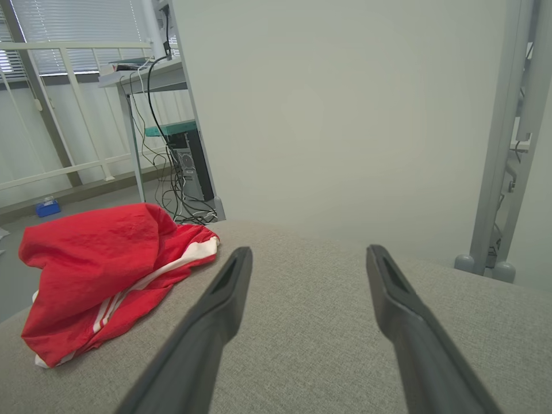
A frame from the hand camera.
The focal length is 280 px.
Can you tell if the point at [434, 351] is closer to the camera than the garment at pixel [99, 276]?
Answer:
Yes
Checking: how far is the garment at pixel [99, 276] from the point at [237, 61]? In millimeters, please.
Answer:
About 757 mm, straight-line.
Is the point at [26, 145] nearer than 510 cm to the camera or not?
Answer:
Yes
